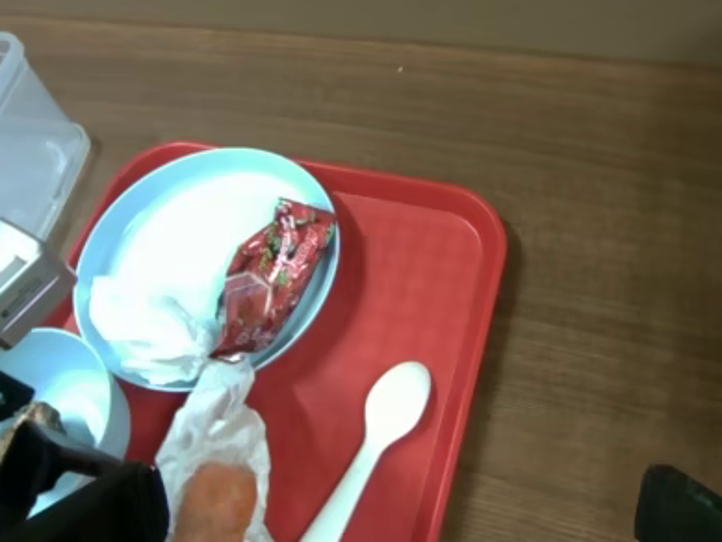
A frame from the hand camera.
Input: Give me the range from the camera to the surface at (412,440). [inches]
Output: Roughly 13.6 inches from the viewpoint.
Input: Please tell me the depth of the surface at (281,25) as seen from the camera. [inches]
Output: About 20.9 inches from the camera.
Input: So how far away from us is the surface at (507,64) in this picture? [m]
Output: Looks like 0.475 meters.
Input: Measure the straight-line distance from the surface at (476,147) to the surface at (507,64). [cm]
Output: Looks like 8.8 centimeters.
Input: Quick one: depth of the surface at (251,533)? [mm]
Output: Roughly 322 millimeters.
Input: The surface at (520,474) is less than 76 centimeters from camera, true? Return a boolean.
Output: True
